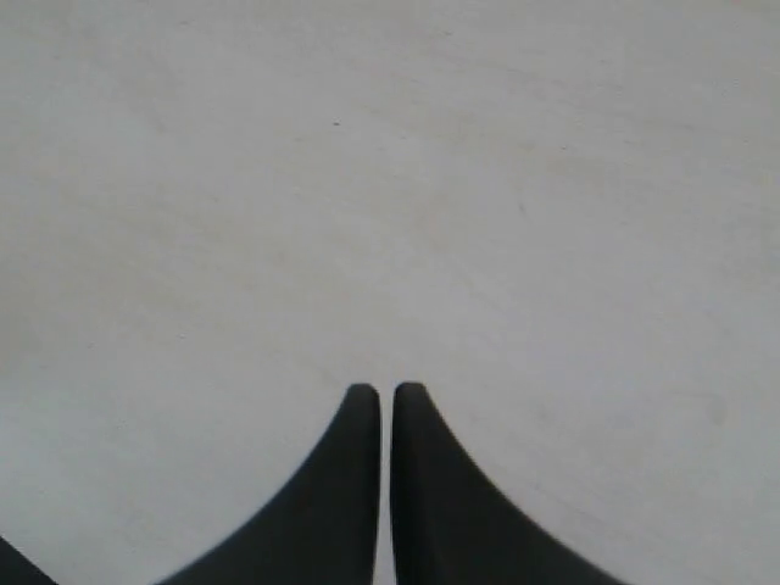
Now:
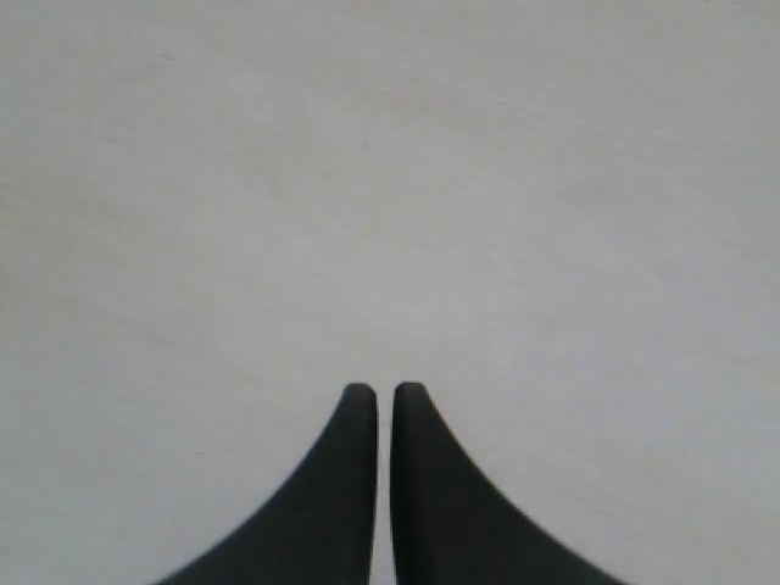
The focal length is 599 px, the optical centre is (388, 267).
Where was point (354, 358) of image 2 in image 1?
[522, 421]
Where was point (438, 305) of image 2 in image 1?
[611, 380]
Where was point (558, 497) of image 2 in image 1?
out of view
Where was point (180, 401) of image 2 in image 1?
hidden
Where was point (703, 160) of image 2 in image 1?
out of view
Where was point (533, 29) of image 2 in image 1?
[728, 125]
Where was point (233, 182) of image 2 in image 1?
[424, 248]
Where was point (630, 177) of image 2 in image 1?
out of view
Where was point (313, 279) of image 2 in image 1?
[489, 342]
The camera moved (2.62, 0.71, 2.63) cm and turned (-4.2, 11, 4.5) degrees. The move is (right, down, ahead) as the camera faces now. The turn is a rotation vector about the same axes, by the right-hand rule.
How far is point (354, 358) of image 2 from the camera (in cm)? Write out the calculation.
Match in image 1: (522, 421)
Lens distortion: small
Without the rotation = (522, 421) rotated by (4.2, -11, -4.5) degrees = (413, 366)
Disparity in x = 413 − 354 = 59 px
Pixels from centre = 413 − 388 = 25 px
Depth = (focal length × move right − pixels from centre × move ahead) ÷ disparity = (599 × 2.62 − 25 × 2.63) ÷ 59 = (1569.38 − 65.75) ÷ 59 = 1503.63 ÷ 59 = 25.5 cm
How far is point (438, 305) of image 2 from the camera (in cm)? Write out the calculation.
Match in image 1: (611, 380)
Lens distortion: small
Without the rotation = (611, 380) rotated by (4.2, -11, -4.5) degrees = (492, 318)
Disparity in x = 492 − 438 = 54 px
Pixels from centre = 492 − 388 = 104 px
Depth = (focal length × move right − pixels from centre × move ahead) ÷ disparity = (599 × 2.62 − 104 × 2.63) ÷ 54 = (1569.38 − 273.52) ÷ 54 = 1295.86 ÷ 54 = 24.0 cm
